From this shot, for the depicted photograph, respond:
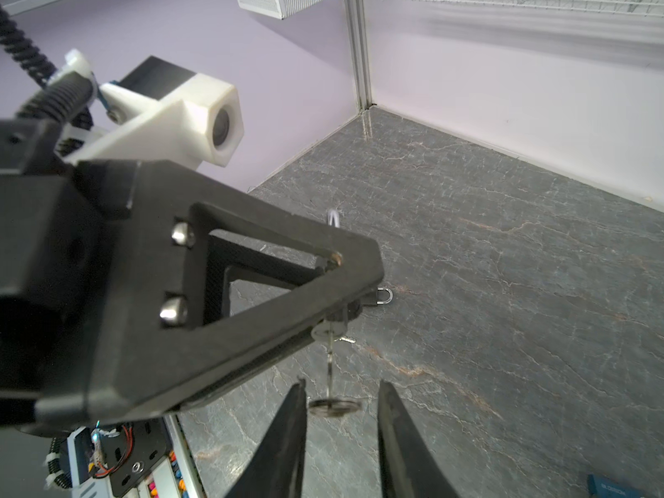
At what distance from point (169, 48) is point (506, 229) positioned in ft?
2.105

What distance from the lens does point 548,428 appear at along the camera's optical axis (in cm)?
30.0

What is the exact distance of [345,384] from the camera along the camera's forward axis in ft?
1.216

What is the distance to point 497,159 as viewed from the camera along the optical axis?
550mm

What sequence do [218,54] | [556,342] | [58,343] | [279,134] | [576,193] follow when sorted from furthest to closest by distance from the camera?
[279,134] > [218,54] > [576,193] > [556,342] > [58,343]

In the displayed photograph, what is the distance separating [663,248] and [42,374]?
2.046 feet

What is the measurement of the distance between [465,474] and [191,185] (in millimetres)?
366

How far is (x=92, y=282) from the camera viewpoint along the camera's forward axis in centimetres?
7.1

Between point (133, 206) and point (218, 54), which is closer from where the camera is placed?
point (133, 206)

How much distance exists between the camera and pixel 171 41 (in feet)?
1.570

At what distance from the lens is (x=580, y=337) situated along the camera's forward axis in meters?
0.341

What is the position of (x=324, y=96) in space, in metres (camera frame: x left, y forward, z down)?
(0.018, 0.722, -0.376)

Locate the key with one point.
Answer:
(332,406)

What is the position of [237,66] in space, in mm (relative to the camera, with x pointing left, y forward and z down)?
(191, 561, -346)

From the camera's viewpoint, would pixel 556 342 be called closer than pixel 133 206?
No

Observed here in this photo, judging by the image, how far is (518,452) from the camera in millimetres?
295

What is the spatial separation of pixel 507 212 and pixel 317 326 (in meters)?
0.482

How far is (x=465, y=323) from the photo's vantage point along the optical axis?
38.0 cm
